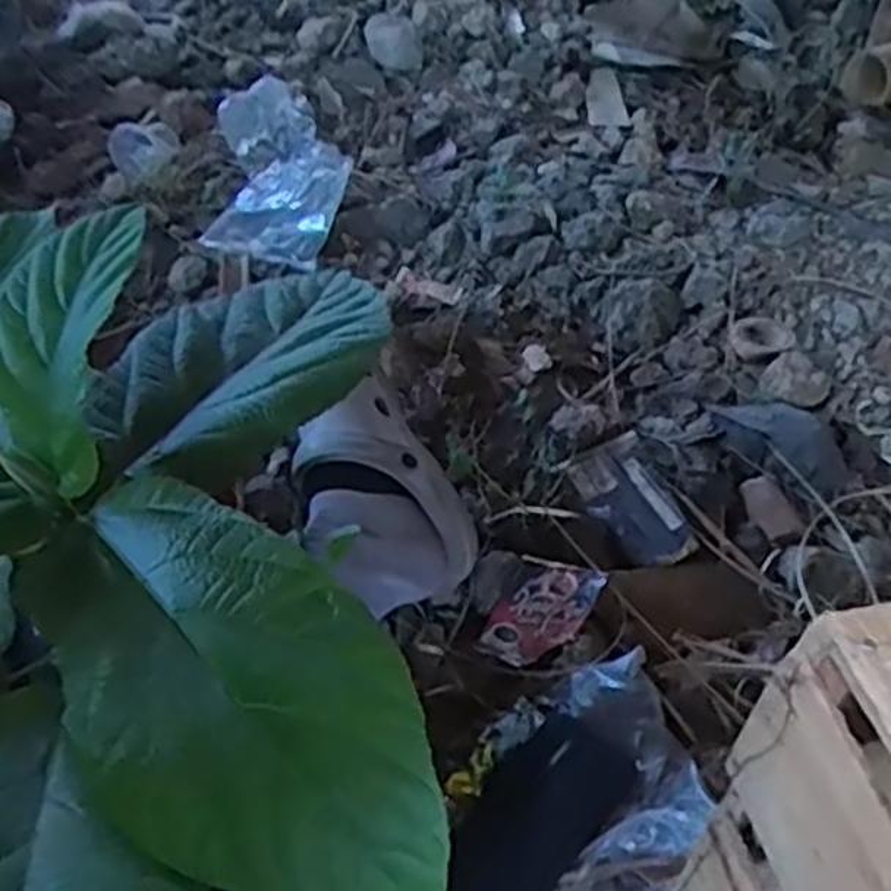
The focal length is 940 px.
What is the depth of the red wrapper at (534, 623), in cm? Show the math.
Edges: (496, 658), (601, 572)
Actual span ≈ 11.6 cm
Span in pixels = sqrt((601 - 496)^2 + (658 - 572)^2) = 136 px
Distance = focal length * actual span / span in pixels = 940 * 11.6 / 136 = 80.2 cm
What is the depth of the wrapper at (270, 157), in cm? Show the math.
Edges: (275, 76), (238, 256)
Actual span ≈ 23.0 cm
Span in pixels = sqrt((275 - 238)^2 + (256 - 76)^2) = 184 px
Distance = focal length * actual span / span in pixels = 940 * 23.0 / 184 = 117.5 cm
